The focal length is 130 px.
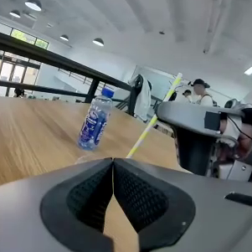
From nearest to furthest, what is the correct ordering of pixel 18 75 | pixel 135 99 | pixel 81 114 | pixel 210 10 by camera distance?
pixel 81 114
pixel 135 99
pixel 210 10
pixel 18 75

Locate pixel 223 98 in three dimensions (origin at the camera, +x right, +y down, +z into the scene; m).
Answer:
(3.697, -0.879, 4.181)

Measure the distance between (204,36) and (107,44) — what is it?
174.69 inches

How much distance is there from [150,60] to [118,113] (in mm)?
4856

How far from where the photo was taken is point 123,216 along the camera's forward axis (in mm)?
257

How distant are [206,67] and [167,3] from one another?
2.86 m

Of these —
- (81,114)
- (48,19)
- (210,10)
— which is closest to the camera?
(81,114)

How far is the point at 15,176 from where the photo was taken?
203 millimetres

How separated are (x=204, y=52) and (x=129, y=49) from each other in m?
3.24

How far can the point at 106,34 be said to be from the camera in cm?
537.7

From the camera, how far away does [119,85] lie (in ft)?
4.43

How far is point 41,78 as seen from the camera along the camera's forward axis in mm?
6109

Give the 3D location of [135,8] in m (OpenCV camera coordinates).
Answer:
(0.470, -3.990, 3.232)

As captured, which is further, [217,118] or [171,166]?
[171,166]

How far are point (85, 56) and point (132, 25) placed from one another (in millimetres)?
3140

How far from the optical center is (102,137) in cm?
55.1

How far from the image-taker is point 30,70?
5.66 meters

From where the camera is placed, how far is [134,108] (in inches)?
50.69

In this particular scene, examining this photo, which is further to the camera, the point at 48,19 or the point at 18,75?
the point at 18,75

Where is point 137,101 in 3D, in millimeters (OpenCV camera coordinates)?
(115, -248, 1295)

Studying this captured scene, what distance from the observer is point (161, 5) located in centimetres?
277.8

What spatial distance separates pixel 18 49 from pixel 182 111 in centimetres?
72.4

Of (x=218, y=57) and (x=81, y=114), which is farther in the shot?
(x=218, y=57)
